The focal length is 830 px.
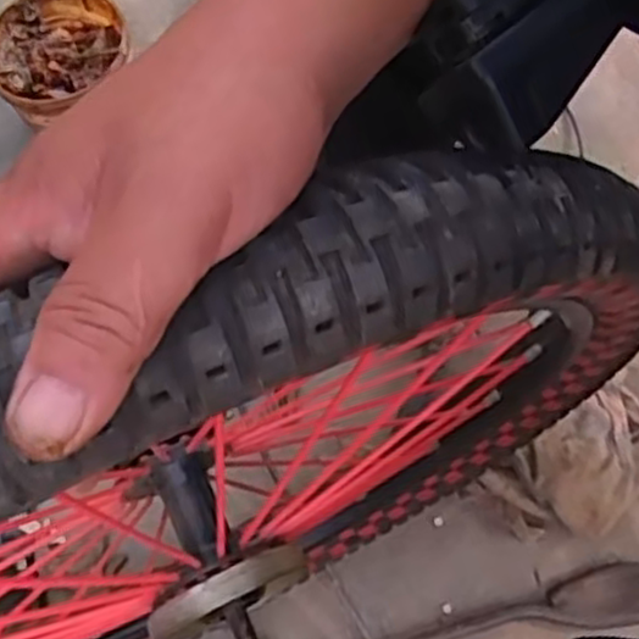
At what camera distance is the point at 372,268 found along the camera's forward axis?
0.698 feet

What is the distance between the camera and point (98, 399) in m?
0.177

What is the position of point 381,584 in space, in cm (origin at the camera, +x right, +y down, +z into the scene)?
(4.0, 18.6, 66.4)

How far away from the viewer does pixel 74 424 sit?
17.4 cm

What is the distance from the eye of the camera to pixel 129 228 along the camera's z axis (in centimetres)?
17.5

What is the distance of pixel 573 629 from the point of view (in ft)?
2.165

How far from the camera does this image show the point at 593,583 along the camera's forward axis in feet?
2.207

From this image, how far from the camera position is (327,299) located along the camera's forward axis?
0.684ft

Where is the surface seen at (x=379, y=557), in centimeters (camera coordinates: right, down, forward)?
(4.0, 16.8, 66.4)

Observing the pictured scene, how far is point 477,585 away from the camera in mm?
674

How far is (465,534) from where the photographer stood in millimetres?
677

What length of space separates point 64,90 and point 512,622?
54.4cm

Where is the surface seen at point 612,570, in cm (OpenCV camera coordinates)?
(20.7, 17.2, 67.6)

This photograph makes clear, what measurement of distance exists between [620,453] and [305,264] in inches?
21.01
